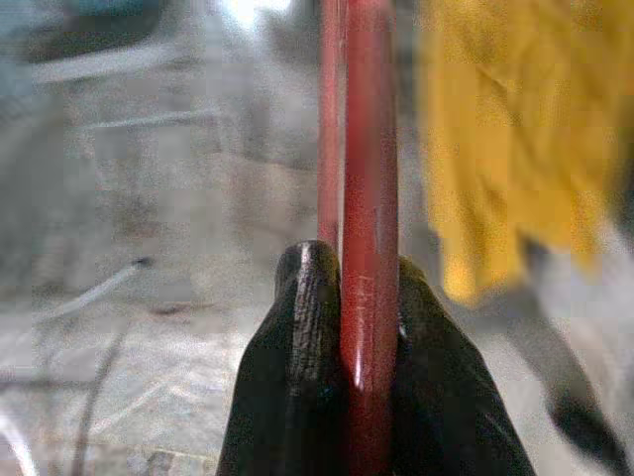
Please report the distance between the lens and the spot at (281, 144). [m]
1.097 metres
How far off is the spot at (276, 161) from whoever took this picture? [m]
1.066 metres
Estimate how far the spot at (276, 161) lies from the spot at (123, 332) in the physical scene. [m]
0.555 metres
